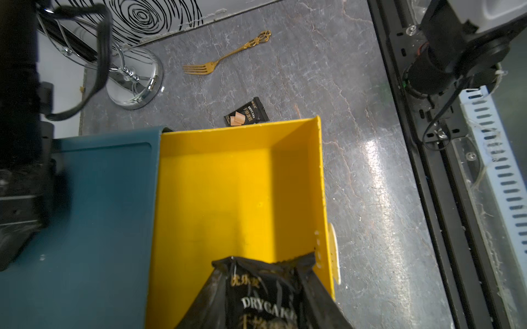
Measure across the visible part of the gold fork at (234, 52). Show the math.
Real size ≈ 20.0 cm
Endpoints: (186, 73), (269, 38)
Size in the image = sqrt((269 - 186)^2 + (73 - 38)^2) = 90 px
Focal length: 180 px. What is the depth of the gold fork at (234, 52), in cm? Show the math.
Depth = focal length * real size / size in the image = 180 * 20.0 / 90 = 40.0 cm
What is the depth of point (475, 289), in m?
0.261
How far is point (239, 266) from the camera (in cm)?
7.9
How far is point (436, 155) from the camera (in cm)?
29.7
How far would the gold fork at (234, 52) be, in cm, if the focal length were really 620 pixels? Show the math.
Depth = focal length * real size / size in the image = 620 * 20.0 / 90 = 137.8 cm
